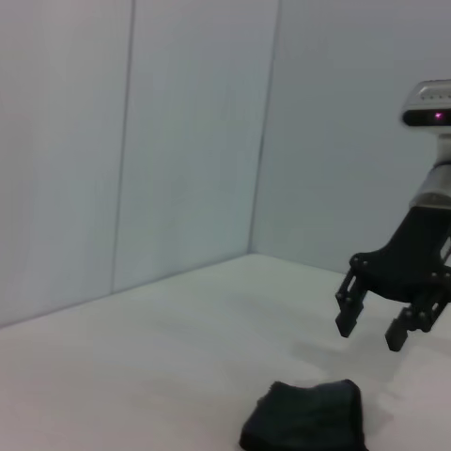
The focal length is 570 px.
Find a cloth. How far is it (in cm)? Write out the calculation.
Location: (307, 419)
Edges: (250, 415), (362, 415)
Size in pixels = 362 - 250 = 112 px
Actual size: about 9.6 cm
Depth = focal length * actual size / size in pixels = 570 * 9.6 / 112 = 48.9 cm
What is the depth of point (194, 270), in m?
0.92
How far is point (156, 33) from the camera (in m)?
0.73
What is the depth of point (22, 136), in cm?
59.0
